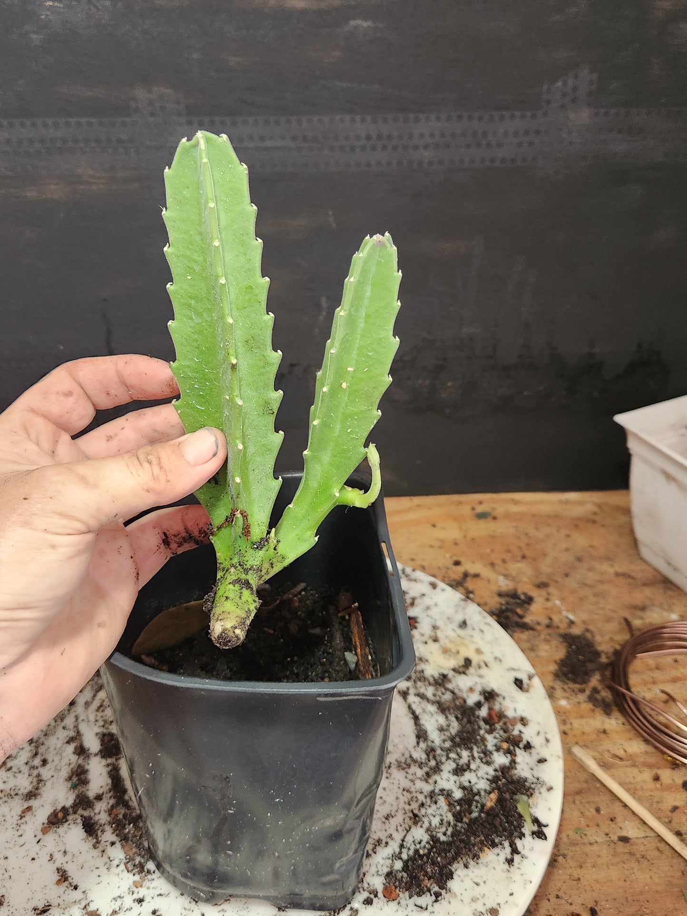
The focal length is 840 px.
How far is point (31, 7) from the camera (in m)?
0.396
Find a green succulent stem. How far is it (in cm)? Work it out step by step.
Location: (248, 376)
Opposite edges: (223, 135), (241, 640)
Size in pixels = sqrt((241 - 223)^2 + (640 - 135)^2) = 505 px
Physical size ≈ 17.3 cm
Distance = focal length * physical size / size in pixels = 840 * 17.3 / 505 = 28.8 cm
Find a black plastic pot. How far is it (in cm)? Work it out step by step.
Location: (266, 737)
Opposite edges: (212, 899), (351, 481)
Size in pixels = sqrt((351 - 212)^2 + (899 - 481)^2) = 441 px
Physical size ≈ 15.8 cm
Distance = focal length * physical size / size in pixels = 840 * 15.8 / 441 = 30.1 cm
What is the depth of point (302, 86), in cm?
42.5
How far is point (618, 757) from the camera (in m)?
0.391
